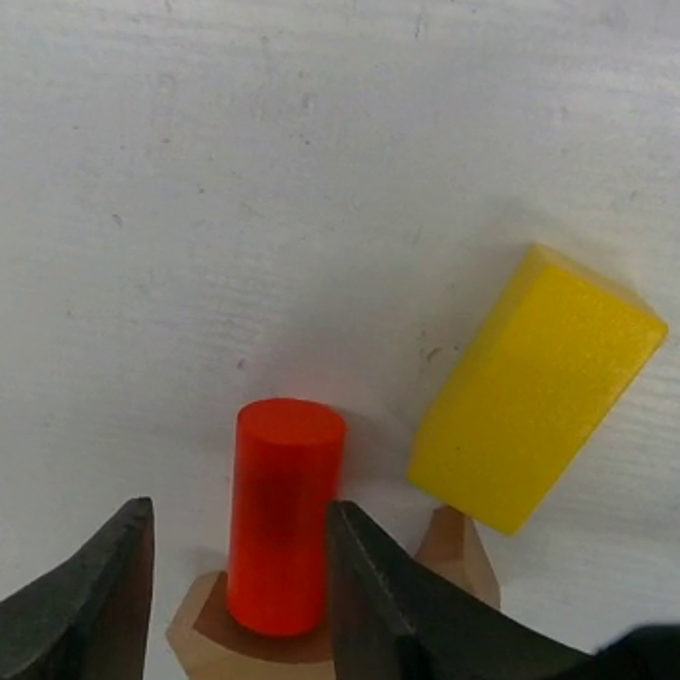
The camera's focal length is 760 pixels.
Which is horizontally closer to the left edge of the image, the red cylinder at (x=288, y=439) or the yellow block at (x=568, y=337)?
the red cylinder

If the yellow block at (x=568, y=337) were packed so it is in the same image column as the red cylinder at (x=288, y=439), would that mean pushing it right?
no

